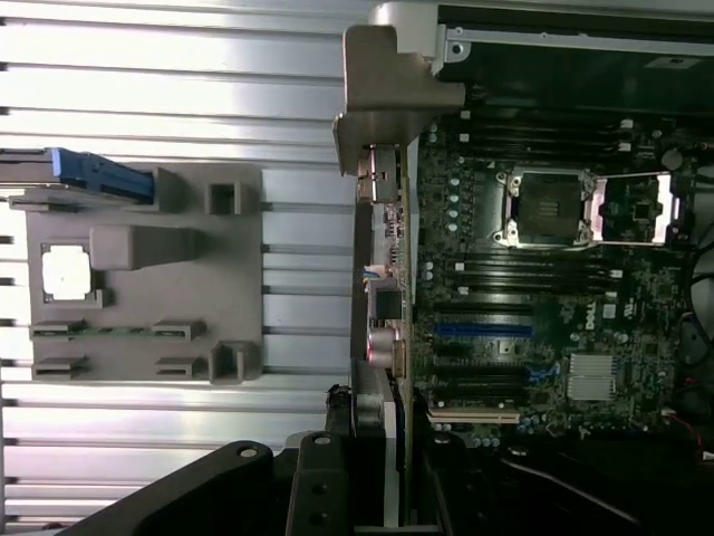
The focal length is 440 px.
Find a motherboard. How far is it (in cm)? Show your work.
Pixel: (556, 214)
Opposite edges: (537, 434), (565, 114)
Size in the image = sqrt((565 - 537)^2 + (434 - 114)^2) = 321 px
Real size ≈ 30.3 cm
Depth = focal length * real size / size in the image = 440 * 30.3 / 321 = 41.5 cm
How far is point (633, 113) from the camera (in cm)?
39.7
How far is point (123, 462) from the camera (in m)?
0.436
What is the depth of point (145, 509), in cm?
7.7
